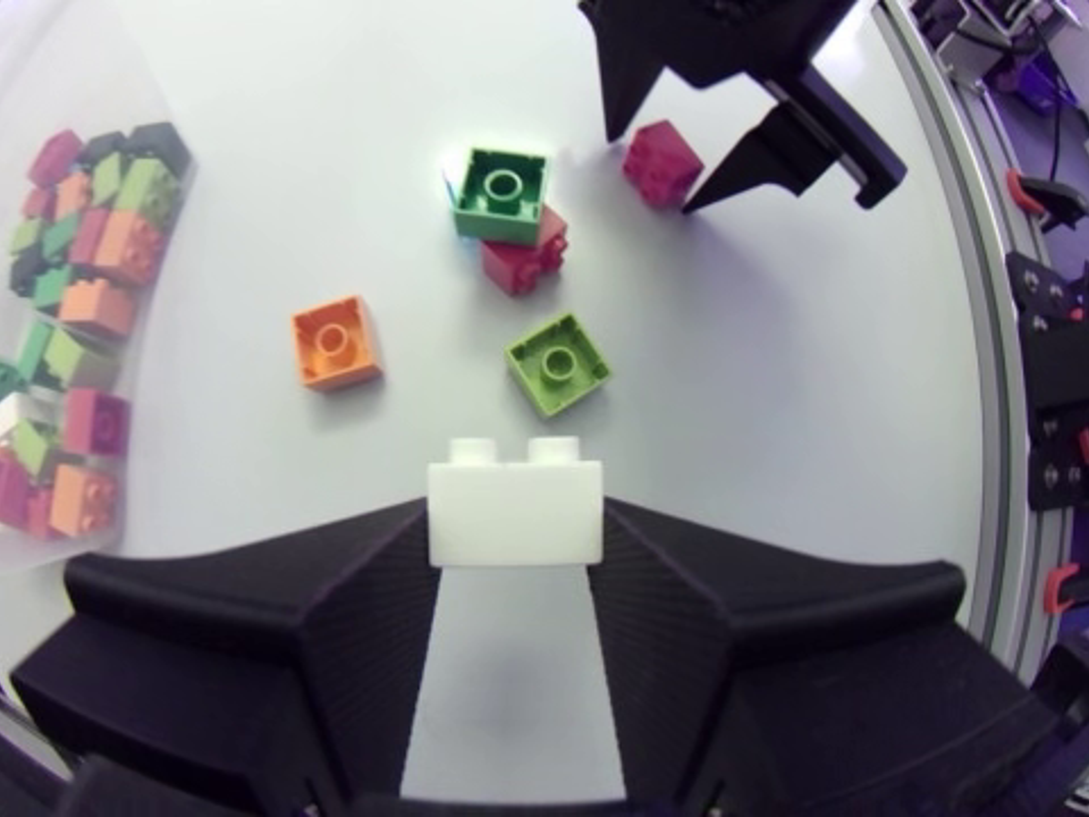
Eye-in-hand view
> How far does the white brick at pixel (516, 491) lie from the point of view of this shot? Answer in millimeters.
About 95 mm.
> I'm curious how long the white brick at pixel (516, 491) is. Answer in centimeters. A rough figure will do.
It's 3 cm long.
